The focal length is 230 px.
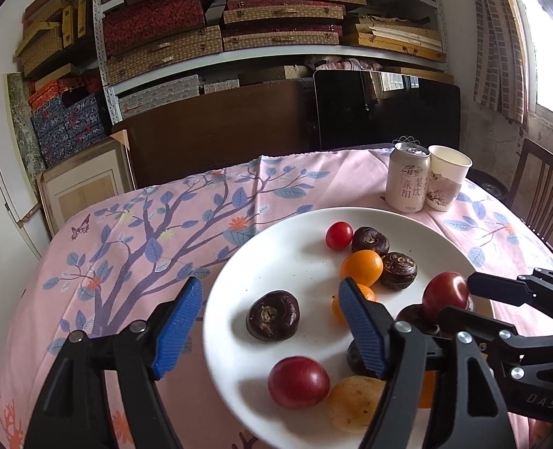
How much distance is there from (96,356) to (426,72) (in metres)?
1.519

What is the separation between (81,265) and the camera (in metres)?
0.269

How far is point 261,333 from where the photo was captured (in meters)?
0.166

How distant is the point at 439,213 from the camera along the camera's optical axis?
0.287 metres

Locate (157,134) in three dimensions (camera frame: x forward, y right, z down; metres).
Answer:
(0.877, -0.528, -0.403)

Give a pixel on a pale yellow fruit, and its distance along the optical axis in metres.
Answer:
(356, 398), 0.099 metres

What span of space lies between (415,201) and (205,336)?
306 millimetres

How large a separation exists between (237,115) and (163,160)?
391 millimetres

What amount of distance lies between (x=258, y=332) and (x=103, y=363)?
0.418 ft

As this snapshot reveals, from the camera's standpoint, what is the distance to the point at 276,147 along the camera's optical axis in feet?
3.326

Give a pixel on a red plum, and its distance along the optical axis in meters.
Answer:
[298,381], 0.111 meters

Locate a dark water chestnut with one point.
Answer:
[273,315]

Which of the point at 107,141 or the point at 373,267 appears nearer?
the point at 373,267

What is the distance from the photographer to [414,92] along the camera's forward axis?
88.7cm

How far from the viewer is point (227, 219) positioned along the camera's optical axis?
0.326 m

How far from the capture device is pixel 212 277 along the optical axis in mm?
247

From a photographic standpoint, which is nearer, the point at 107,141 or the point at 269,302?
the point at 269,302

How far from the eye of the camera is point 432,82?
0.855 m

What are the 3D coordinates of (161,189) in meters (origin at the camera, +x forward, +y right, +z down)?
(0.425, -0.233, -0.071)

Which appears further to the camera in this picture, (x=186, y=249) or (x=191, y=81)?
(x=191, y=81)
